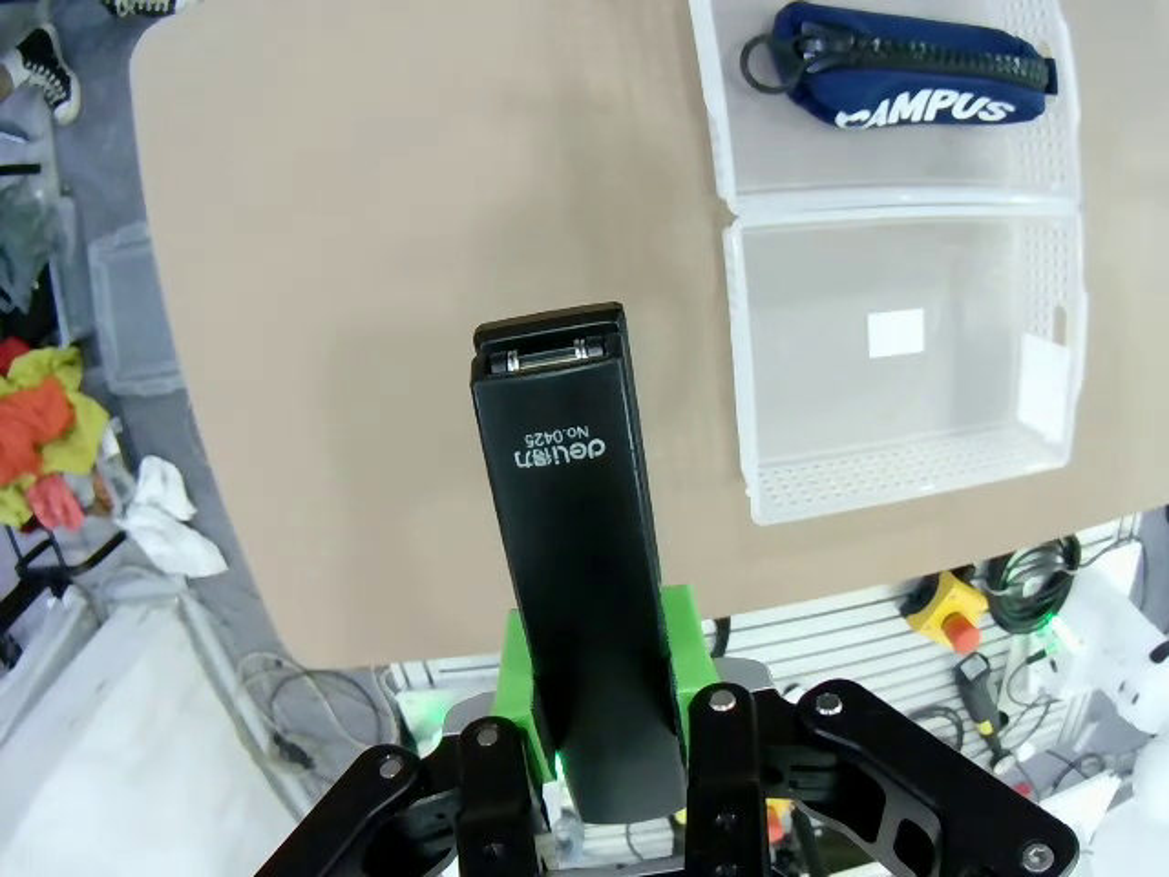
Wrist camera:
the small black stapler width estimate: 27 millimeters
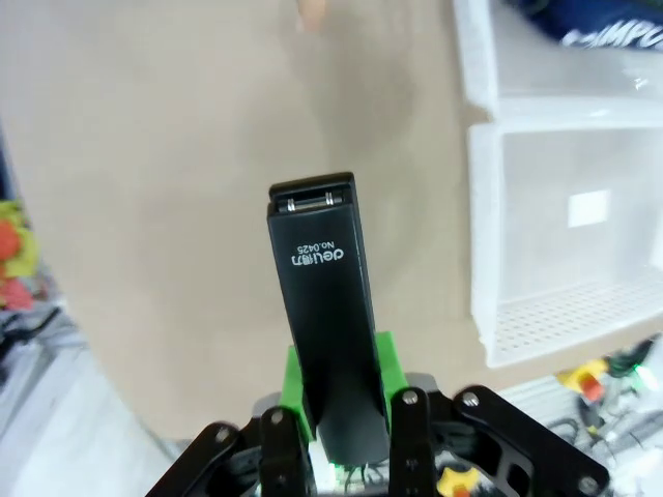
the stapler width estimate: 27 millimeters
